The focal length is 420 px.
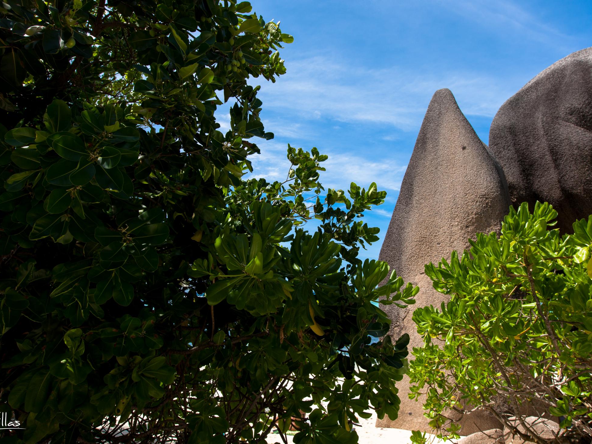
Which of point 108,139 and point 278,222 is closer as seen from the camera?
point 108,139

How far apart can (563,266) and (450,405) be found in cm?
147

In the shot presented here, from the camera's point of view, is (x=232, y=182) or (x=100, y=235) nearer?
(x=100, y=235)

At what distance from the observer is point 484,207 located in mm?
5400

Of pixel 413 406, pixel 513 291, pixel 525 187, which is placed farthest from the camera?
pixel 525 187

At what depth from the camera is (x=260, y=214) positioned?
1248mm

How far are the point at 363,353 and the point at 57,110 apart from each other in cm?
112

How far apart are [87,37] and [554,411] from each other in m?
2.67

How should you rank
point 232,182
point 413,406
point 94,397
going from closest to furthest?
1. point 94,397
2. point 232,182
3. point 413,406

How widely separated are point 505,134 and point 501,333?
575cm

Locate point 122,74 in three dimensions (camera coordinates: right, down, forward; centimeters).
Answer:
(-88, -75, 219)

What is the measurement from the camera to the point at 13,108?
1.46m

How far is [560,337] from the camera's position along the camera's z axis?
5.61 feet

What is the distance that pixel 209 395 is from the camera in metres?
1.68

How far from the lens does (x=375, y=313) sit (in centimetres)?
137

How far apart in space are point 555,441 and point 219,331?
92.6 inches

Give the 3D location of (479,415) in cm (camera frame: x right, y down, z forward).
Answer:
(211, 222, 468)

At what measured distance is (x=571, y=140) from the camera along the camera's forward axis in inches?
232

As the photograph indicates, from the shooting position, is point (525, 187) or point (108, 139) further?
point (525, 187)

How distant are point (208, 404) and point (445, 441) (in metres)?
2.69

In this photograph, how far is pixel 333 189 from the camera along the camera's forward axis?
91.2 inches

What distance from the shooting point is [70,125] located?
1.10 metres

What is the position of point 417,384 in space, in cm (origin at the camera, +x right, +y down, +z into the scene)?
(143, 191, 483)
